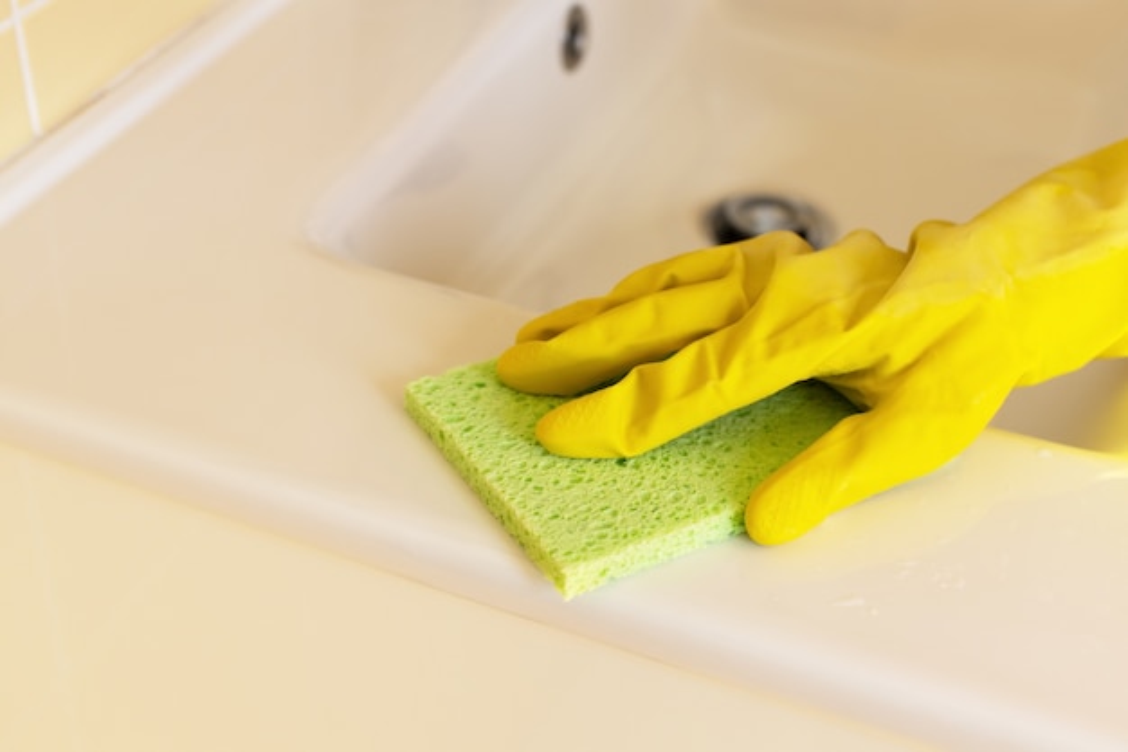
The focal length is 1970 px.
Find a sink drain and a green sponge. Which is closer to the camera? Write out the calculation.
Sink drain: pixel (768, 219), depth ≈ 85.6 cm
Green sponge: pixel (611, 495), depth ≈ 53.1 cm
Comparison: 53.1 < 85.6
Closer: green sponge
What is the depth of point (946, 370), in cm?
53.7
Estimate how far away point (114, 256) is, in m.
0.616
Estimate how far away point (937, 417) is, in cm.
53.5
